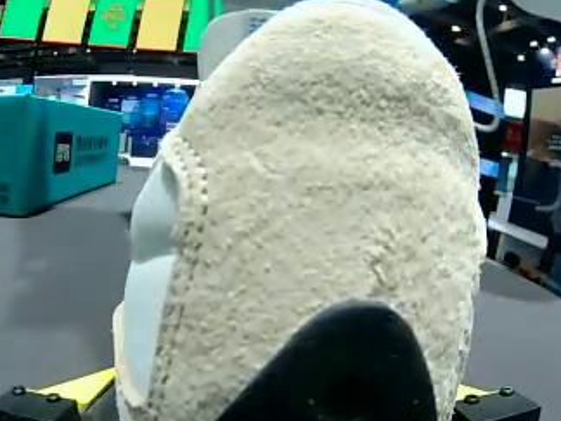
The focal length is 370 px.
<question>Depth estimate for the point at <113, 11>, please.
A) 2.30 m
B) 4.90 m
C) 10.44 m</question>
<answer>B</answer>
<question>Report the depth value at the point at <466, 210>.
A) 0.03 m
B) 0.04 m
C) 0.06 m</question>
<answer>C</answer>
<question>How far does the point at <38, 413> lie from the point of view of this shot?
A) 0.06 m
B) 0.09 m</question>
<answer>A</answer>
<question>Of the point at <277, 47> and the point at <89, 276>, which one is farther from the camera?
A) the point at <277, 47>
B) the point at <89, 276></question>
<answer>B</answer>
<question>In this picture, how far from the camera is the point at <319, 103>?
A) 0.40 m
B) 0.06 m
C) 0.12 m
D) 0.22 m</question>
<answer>B</answer>
